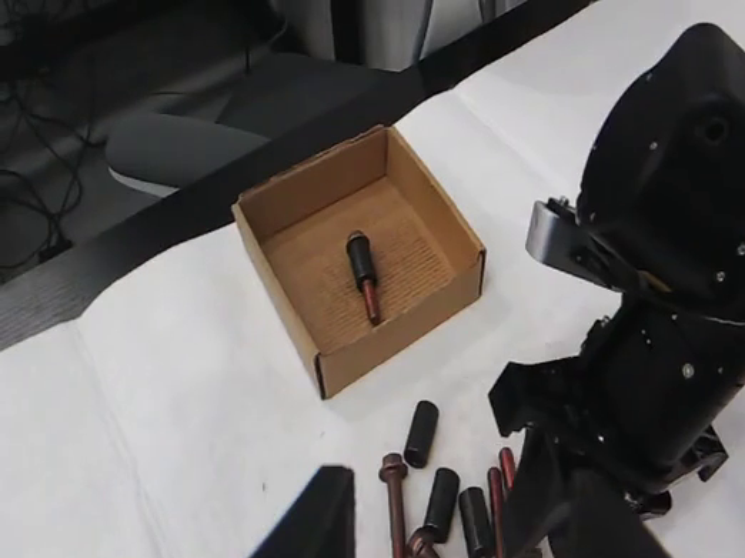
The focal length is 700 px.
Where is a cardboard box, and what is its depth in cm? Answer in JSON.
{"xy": [368, 186], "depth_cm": 57.4}
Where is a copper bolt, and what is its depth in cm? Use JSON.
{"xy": [423, 553], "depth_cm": 37.3}
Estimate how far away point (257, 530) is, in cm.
39.2
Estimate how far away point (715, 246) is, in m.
0.237
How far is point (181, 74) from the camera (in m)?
1.758
